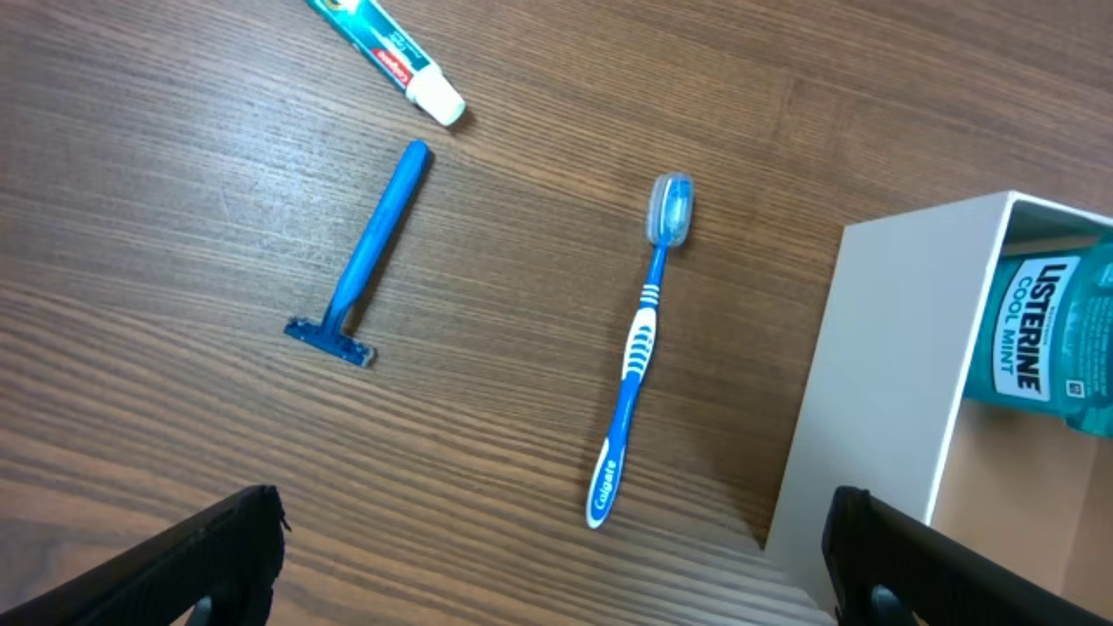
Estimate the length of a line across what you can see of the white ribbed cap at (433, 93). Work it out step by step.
Real size ≈ 2.7 cm
Opposite edges: (415, 75), (458, 118)
Size in the image = √((458 − 415)² + (118 − 75)²) = 61 px
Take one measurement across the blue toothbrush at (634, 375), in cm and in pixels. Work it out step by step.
Real size ≈ 17.8 cm
Opposite edges: (605, 518), (677, 172)
Size in the image = √((677 − 605)² + (518 − 172)²) = 353 px
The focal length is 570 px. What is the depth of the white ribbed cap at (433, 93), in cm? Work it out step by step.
Distance = focal length × real size / size in the image = 570 × 2.7 / 61 = 25.2 cm
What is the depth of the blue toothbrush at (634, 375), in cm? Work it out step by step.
Distance = focal length × real size / size in the image = 570 × 17.8 / 353 = 28.7 cm
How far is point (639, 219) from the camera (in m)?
0.297
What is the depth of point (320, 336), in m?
0.270
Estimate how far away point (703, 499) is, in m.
0.302
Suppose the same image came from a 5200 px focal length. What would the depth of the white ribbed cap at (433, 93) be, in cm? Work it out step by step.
Distance = focal length × real size / size in the image = 5200 × 2.7 / 61 = 230.2 cm
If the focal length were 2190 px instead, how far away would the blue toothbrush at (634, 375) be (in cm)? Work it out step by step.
Distance = focal length × real size / size in the image = 2190 × 17.8 / 353 = 110.4 cm
